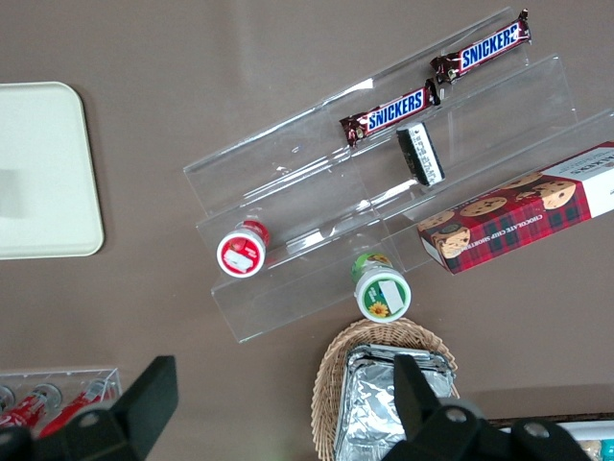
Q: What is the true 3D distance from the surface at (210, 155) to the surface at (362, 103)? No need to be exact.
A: 231 mm
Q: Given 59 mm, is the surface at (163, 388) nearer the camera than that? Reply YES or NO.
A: NO
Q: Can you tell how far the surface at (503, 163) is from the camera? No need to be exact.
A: 554 mm
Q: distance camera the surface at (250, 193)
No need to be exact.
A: 564 mm
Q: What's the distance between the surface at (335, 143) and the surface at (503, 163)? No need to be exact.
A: 245 mm
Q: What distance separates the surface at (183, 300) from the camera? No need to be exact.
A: 613 mm
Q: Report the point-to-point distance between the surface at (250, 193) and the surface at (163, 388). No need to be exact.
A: 450 mm
